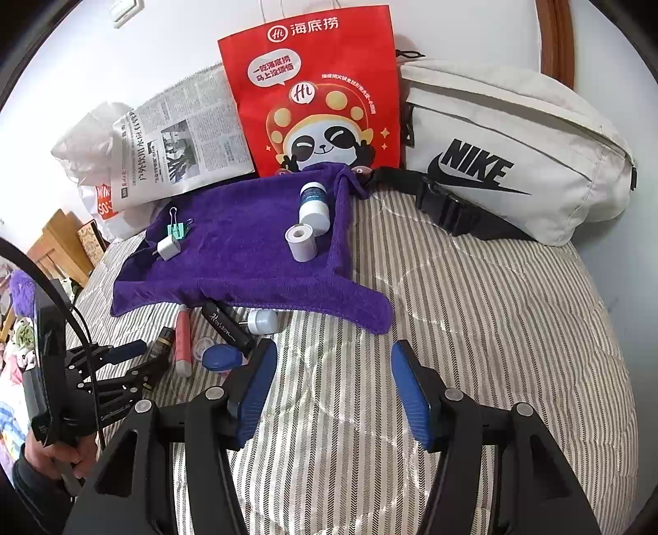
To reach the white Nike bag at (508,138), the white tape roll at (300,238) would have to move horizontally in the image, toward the right.
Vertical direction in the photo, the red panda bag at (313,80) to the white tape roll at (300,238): down.
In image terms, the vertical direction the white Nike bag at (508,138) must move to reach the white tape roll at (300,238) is down.
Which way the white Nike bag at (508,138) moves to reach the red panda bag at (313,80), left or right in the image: left.
